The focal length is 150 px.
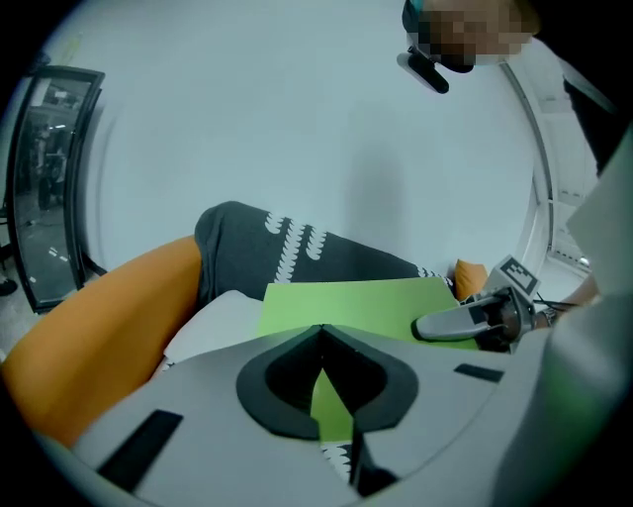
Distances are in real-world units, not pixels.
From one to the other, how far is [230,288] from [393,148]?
2.296ft

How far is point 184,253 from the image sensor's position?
26.9cm

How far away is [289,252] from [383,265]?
32.3cm

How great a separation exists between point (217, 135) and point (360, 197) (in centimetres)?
51.4

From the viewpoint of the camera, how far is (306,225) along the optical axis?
1.441 feet

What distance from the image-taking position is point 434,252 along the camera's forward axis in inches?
23.04

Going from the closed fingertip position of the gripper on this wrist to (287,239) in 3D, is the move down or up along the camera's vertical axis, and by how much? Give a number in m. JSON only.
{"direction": "up", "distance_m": 0.093}

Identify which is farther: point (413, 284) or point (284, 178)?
point (284, 178)

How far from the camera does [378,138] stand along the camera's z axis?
0.419m

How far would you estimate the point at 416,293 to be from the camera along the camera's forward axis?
16.1 centimetres

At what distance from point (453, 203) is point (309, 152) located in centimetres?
68.2

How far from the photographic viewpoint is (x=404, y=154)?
1.472 ft

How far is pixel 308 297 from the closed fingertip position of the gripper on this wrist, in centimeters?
5.9

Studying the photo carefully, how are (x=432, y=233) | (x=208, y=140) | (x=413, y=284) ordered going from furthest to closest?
(x=432, y=233) > (x=208, y=140) > (x=413, y=284)

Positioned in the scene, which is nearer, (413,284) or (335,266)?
(413,284)

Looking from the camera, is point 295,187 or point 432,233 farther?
point 432,233

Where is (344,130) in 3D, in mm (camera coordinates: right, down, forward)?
(81, -400, 398)

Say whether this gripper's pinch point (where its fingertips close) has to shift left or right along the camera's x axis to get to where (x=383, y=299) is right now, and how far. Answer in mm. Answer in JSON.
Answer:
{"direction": "right", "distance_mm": 65}

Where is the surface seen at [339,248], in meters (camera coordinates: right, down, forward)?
(0.061, -0.016, 0.449)

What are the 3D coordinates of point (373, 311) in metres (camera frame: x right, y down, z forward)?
(0.058, 0.063, 0.149)

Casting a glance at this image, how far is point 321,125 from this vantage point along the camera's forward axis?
0.384m

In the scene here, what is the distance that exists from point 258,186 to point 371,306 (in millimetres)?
441

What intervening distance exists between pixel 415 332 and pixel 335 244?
0.341 m

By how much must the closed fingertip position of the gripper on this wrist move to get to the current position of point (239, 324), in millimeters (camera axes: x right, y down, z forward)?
(-174, 95, 161)

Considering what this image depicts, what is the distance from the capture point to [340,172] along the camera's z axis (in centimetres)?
44.2

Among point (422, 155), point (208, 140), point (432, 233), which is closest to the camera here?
point (208, 140)

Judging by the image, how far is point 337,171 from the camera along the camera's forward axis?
440 millimetres
